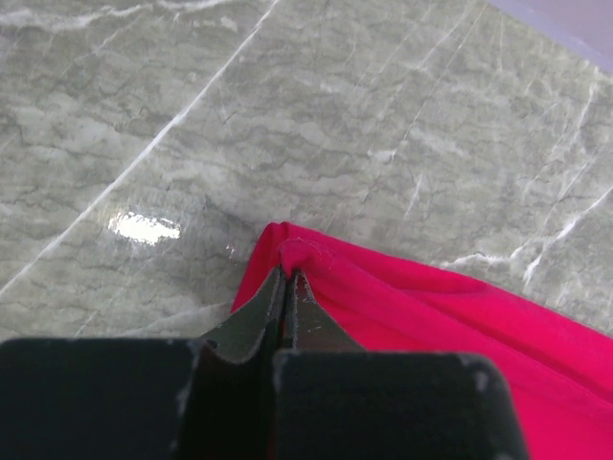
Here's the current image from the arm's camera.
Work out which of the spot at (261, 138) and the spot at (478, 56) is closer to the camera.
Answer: The spot at (261, 138).
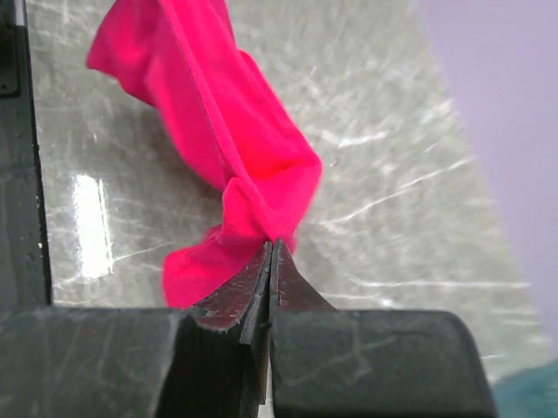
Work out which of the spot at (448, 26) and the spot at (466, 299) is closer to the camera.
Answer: The spot at (466, 299).
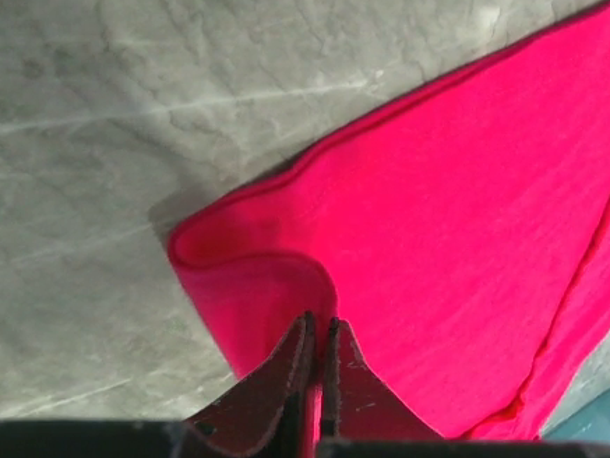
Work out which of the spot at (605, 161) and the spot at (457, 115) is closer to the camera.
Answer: The spot at (457, 115).
